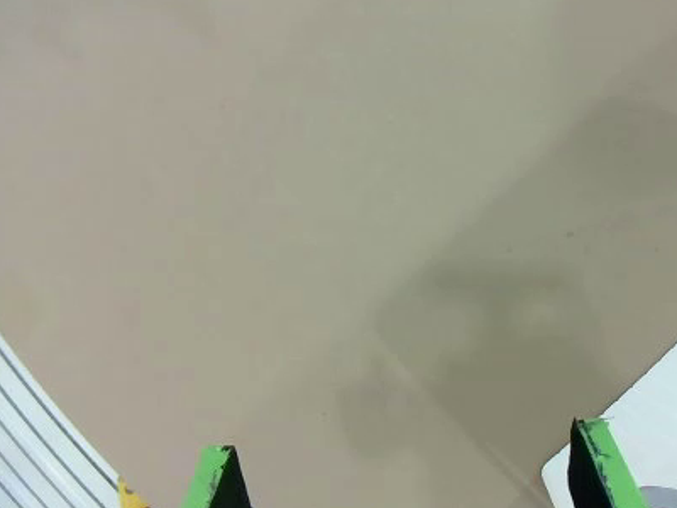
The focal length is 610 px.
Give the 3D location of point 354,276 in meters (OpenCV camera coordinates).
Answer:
(0.010, 0.014, 0.369)

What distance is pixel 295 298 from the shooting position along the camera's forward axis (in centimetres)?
37.3

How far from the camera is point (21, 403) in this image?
1.771ft

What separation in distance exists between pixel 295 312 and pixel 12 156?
232mm

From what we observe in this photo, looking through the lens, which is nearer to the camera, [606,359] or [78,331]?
[606,359]

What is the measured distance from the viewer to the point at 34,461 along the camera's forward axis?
0.538 meters

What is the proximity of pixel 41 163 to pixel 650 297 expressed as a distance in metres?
0.416

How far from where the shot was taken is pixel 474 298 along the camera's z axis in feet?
1.189

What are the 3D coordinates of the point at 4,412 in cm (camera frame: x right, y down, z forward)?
(-34.1, 15.8, 54.2)

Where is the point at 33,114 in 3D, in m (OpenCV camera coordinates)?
(-0.218, -0.096, 0.389)

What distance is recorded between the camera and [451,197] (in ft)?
1.186

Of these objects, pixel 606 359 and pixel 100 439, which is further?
pixel 100 439

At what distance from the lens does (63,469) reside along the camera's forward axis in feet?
1.749

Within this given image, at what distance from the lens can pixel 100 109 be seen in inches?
15.07

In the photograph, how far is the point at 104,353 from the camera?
0.388 m

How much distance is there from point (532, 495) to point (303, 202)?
23.8 cm

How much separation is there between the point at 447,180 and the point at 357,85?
0.263 feet

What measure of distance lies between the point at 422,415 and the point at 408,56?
222 millimetres

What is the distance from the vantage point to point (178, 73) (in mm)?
376

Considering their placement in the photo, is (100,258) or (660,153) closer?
(660,153)

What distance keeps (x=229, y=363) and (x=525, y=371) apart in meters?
0.185
